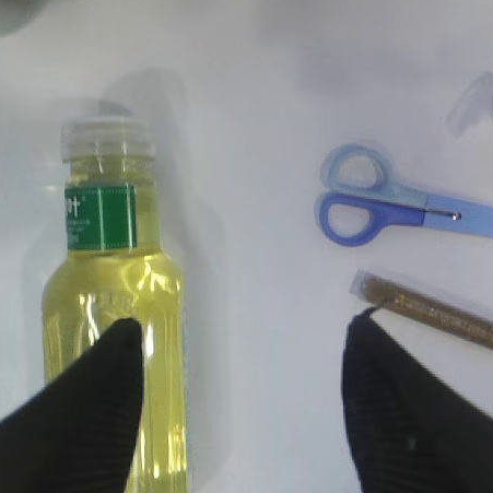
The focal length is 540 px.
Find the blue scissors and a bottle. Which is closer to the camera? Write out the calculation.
Blue scissors: at (392, 203), depth: about 28.4 cm
Bottle: at (116, 274), depth: about 22.4 cm
Comparison: 22.4 < 28.4
Answer: bottle
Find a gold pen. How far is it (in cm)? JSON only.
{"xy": [383, 293], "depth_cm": 28.2}
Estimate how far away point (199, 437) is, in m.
0.29
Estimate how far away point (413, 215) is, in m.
0.28
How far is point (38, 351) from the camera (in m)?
0.28
